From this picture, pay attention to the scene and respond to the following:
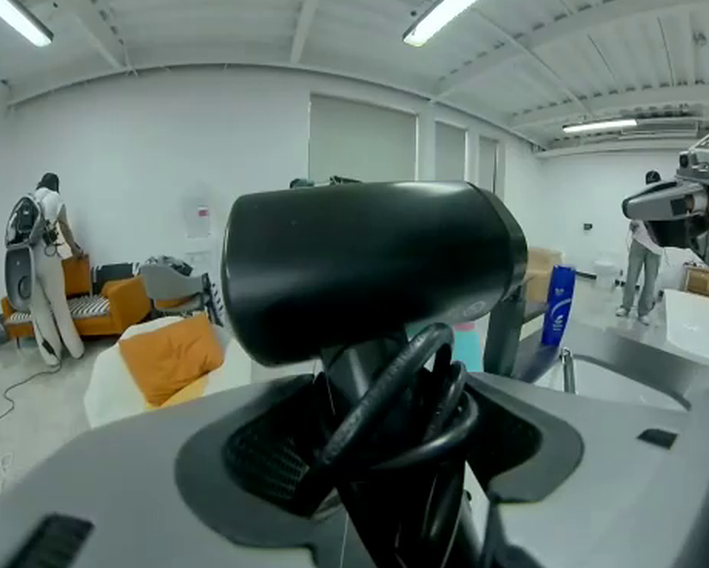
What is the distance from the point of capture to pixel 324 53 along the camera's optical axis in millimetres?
1910

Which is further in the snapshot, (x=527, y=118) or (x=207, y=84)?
(x=527, y=118)

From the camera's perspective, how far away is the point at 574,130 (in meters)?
2.19

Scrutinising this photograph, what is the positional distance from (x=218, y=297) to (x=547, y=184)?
6.11m

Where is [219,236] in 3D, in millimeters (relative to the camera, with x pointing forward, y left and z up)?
(2415, 1501, 488)

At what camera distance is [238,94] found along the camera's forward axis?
200.6 centimetres

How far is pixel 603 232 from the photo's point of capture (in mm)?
2879

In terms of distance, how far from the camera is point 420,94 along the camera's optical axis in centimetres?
246.4

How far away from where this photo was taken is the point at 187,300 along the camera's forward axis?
164.8 cm

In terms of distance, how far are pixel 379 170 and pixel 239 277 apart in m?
3.26

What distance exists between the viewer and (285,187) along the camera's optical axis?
8.287 ft

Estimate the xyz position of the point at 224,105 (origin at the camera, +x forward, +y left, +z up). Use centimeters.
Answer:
(199.8, 150.2, 187.5)

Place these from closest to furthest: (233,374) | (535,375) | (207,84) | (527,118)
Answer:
(535,375) → (233,374) → (207,84) → (527,118)

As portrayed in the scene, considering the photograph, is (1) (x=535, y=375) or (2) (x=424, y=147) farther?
(2) (x=424, y=147)

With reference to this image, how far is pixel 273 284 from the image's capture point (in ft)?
0.32

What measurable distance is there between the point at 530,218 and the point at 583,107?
8.599 feet

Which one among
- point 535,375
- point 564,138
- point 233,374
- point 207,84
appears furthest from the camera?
point 564,138

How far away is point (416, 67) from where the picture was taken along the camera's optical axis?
208.1 centimetres

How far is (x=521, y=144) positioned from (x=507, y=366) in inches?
209.47

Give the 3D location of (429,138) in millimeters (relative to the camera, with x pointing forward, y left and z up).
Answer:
(2886, -1050, 2144)

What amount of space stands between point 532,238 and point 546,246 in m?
0.37

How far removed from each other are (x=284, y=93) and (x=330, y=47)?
741mm
